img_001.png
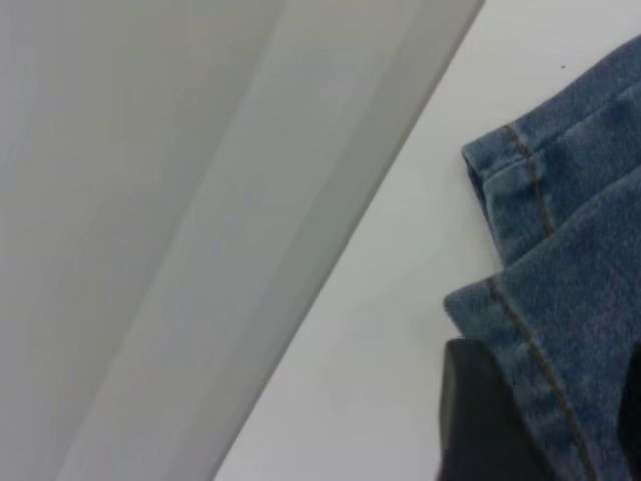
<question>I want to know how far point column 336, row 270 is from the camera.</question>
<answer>It's 0.27m away.</answer>
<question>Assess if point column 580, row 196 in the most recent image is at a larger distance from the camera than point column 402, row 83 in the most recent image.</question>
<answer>No</answer>
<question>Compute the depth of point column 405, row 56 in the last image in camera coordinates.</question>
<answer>Approximately 0.28m.</answer>
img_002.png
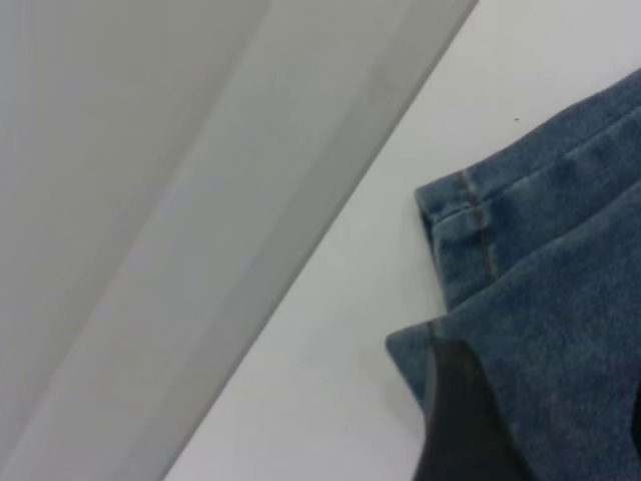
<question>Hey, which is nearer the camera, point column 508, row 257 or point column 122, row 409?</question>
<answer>Point column 508, row 257 is the nearer one.</answer>
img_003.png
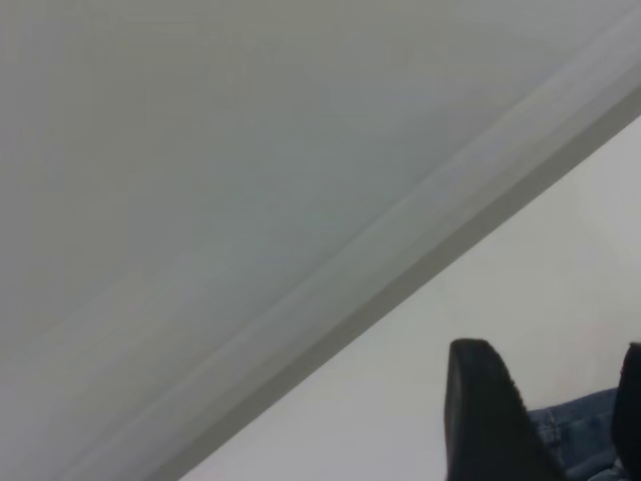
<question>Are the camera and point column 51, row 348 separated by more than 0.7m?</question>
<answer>No</answer>
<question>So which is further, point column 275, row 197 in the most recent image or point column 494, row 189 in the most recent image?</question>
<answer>Point column 494, row 189 in the most recent image, by depth.</answer>
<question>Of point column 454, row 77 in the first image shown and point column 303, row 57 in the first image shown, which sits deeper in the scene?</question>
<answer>Point column 303, row 57 in the first image shown is more distant.</answer>
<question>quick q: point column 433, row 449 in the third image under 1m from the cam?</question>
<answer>Yes</answer>
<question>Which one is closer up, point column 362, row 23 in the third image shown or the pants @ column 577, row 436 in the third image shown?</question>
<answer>Point column 362, row 23 in the third image shown is closer to the camera.</answer>
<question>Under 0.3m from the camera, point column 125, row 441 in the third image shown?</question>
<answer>No</answer>
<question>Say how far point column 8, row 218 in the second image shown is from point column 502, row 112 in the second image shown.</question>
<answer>Somewhere around 0.21m.</answer>
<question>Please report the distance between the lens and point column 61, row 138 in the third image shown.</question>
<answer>I'd say 0.34m.</answer>
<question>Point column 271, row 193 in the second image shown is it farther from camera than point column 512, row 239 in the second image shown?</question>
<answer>Yes</answer>
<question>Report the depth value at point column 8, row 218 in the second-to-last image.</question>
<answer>It's about 0.26m away.</answer>
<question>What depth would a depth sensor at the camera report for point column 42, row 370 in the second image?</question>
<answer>About 0.31m from the camera.</answer>
